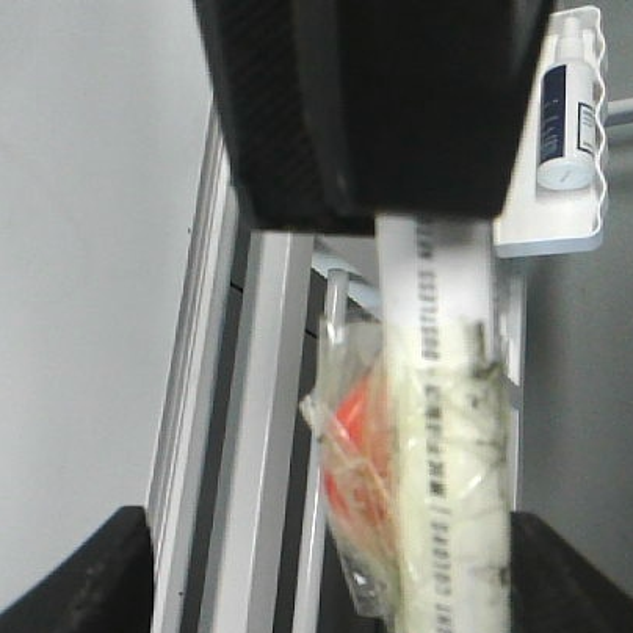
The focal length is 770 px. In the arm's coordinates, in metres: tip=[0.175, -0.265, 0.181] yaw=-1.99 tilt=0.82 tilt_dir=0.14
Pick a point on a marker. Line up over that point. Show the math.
Marker: pixel (448, 519)
Spot straight below the gripper: (325, 564)
Offset right in the picture ≈ 0.024 m
Offset up in the picture ≈ 0.005 m
Picture right, in the arm's axes = (cos(yaw), sin(yaw)) = (cos(-1.99), sin(-1.99)) = (-0.407, -0.913)
Picture up, in the arm's axes = (-sin(yaw), cos(yaw)) = (0.913, -0.407)
Move = offset right * picture right + offset up * picture up = 0.024 * (-0.407, -0.913) + 0.005 * (0.913, -0.407) = (-0.005, -0.024) m
New position = tip + move = (0.175, -0.265) + (-0.005, -0.024) = (0.170, -0.289) m
Distance to move = sqrt((-0.005)^2 + (-0.024)^2) = 0.025 m
Already lined up (within 0.02 m)? 0.025 >= 0.02, so no
